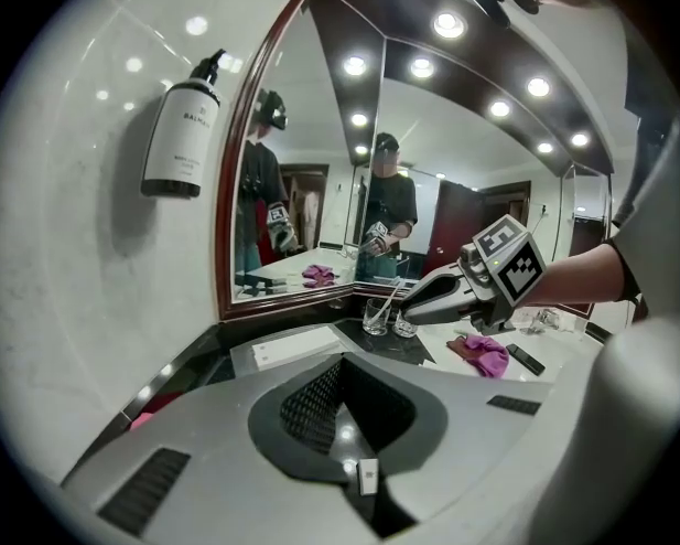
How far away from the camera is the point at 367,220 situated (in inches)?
19.45

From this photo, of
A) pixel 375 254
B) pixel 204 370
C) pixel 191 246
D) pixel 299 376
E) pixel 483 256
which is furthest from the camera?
pixel 375 254

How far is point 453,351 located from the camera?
43.5 centimetres

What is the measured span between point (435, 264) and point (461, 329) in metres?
1.679

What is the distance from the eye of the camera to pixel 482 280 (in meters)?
0.167

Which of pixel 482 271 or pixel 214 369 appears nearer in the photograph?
pixel 482 271

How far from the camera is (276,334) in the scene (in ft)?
1.173

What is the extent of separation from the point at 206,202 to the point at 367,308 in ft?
1.575

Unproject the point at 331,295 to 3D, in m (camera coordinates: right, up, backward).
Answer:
(-0.026, -0.066, -0.476)

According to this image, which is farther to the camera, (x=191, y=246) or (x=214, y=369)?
(x=214, y=369)

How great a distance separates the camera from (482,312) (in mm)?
168

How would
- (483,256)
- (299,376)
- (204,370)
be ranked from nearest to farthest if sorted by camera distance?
(299,376) → (483,256) → (204,370)

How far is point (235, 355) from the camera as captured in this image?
0.283 metres

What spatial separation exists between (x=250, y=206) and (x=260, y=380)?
0.999 feet

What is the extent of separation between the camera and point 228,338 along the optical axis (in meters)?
0.304

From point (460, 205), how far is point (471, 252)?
2255 millimetres

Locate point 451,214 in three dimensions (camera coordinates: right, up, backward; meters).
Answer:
(1.422, 0.736, -1.821)

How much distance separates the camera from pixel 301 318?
432 mm

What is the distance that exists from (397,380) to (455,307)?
0.515 feet

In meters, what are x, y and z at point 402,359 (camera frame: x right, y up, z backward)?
(0.167, -0.232, -0.399)

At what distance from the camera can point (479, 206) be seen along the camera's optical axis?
1749 millimetres

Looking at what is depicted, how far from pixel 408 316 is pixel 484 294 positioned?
3.94 inches

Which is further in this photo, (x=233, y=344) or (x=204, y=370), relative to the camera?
(x=233, y=344)
